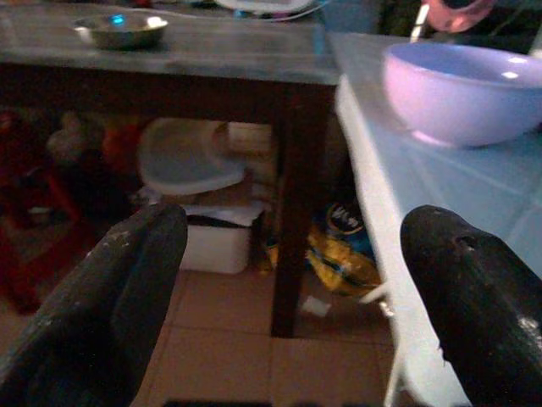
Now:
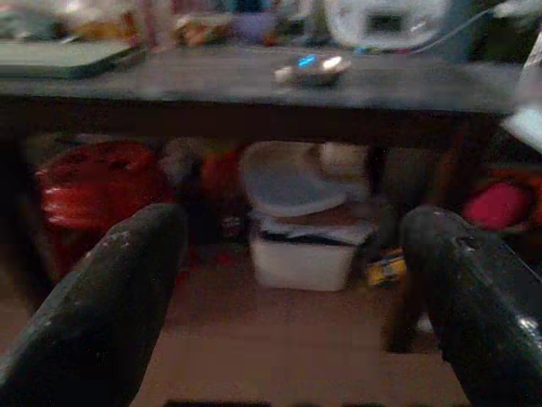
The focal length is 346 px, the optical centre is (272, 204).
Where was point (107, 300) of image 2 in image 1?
on the gripper
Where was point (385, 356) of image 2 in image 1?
[272, 341]
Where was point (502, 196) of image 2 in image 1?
hidden
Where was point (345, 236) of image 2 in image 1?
[234, 216]
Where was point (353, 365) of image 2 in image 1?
[235, 348]
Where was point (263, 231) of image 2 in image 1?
hidden
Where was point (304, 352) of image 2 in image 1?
[189, 334]
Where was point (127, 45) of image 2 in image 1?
out of view
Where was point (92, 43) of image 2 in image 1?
out of view
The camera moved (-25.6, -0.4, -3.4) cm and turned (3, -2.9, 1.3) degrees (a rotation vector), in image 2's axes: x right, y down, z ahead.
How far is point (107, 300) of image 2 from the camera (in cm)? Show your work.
In image 1: it moves with the camera, so can't triangulate
Depth ≈ 6.0 cm
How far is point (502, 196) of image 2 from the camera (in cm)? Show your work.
In image 1: hidden, so can't triangulate
Depth ≈ 93.6 cm
